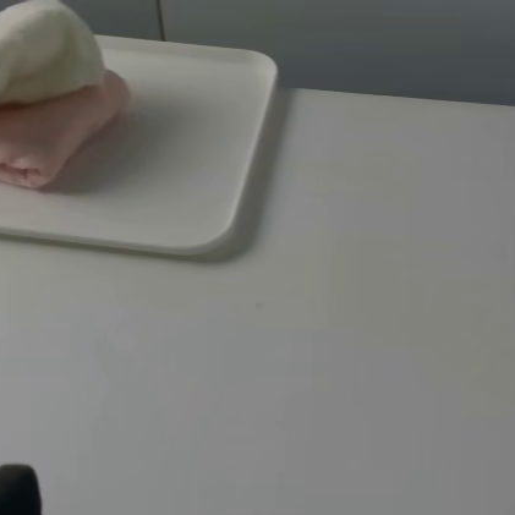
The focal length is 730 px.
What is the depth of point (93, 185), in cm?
55.5
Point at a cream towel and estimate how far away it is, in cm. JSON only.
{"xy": [6, 55], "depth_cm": 48.1}
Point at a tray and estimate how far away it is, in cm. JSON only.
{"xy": [177, 182], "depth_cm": 55.9}
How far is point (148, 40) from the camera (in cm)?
66.5
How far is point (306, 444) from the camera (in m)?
0.416
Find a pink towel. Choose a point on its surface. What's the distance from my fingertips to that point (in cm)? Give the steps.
Where the fingertips would meet: at (330, 488), depth: about 12.0 cm
Pink towel: at (31, 127), depth: about 53.0 cm
Forward = object depth - fingertip depth = 53.0 - 12.0 = 41.0 cm
Right of the fingertips: about -19.8 cm
Down from the fingertips: about -15.3 cm
Total distance = sqrt(forward^2 + right^2 + down^2) = sqrt(41.0^2 + (-19.8)^2 + (-15.3)^2) = 48.0 cm
